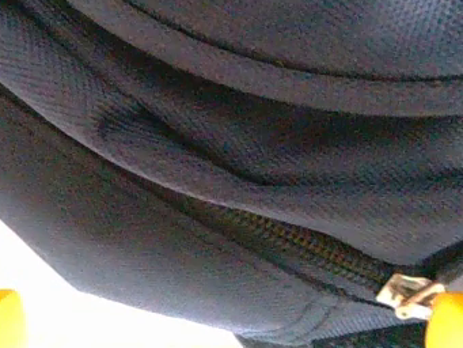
I'd like the distance from the camera to the large dark navy fabric backpack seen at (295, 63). Give it in inches. A rough figure will do. Say it as you would aloud.
=> Three inches
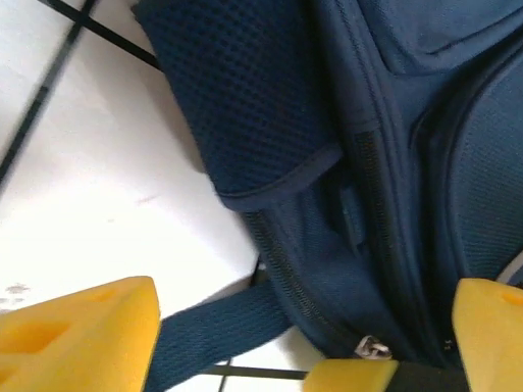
I'd like the distance from the camera to the strap seen at (205, 335). Give it in inches. A rough figure will do. Say it as you would aloud.
=> Six inches
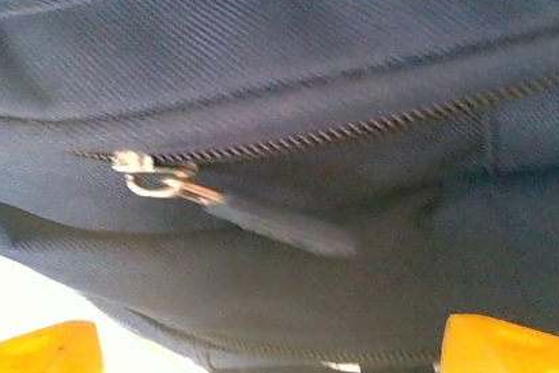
I'd like the distance from the camera to the bag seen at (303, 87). Give it in inches. A rough figure will do. Say it as you would aloud.
=> Three inches
